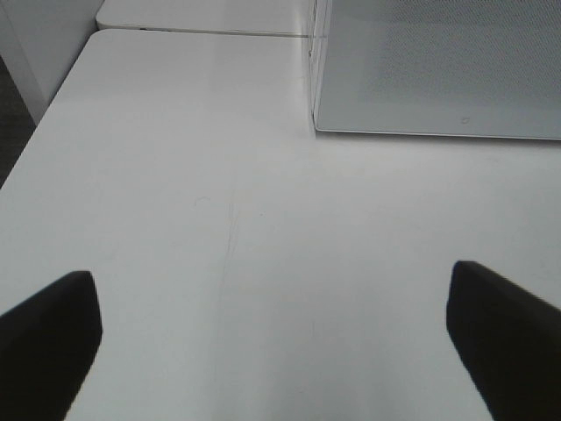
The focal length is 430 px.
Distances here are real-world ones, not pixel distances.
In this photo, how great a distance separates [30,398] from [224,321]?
0.291 metres

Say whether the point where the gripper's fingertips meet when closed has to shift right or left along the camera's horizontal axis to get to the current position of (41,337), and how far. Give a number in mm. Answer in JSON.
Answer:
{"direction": "left", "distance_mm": 51}

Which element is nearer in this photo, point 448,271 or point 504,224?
point 448,271

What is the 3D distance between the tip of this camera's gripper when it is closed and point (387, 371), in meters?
0.267

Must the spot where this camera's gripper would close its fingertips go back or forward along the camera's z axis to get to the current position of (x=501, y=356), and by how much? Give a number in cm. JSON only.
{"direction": "back", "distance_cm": 2.2}

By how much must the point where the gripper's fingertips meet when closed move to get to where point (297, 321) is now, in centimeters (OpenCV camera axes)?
(1.6, 8.0, 25.3)

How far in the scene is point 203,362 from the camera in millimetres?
349

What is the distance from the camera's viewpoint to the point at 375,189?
479mm

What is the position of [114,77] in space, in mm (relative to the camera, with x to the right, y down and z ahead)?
(-230, -159, 609)

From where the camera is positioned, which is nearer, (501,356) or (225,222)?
(501,356)

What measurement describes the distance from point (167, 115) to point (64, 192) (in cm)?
16.0

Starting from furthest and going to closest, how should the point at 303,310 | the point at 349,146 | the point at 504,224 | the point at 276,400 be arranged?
the point at 349,146 → the point at 504,224 → the point at 303,310 → the point at 276,400

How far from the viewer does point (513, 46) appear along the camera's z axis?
1.422 ft

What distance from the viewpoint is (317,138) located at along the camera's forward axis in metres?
0.534

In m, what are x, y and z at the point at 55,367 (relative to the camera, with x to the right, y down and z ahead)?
(-0.050, 0.040, 0.099)

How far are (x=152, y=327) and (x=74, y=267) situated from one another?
10.1 cm

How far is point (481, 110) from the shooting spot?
49.4 cm

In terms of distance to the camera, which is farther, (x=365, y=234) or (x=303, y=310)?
(x=365, y=234)

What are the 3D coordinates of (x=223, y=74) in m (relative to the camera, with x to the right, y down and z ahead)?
(-0.079, -0.168, 0.622)

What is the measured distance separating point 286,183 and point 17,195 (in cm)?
28.5

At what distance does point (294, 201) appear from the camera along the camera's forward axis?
465mm

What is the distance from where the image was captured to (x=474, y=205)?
46.5 cm

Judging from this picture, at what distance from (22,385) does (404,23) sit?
421 mm

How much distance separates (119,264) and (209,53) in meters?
0.377

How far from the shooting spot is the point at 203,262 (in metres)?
0.411

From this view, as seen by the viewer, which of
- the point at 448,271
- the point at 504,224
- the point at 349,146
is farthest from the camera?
the point at 349,146

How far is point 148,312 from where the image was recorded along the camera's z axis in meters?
0.376
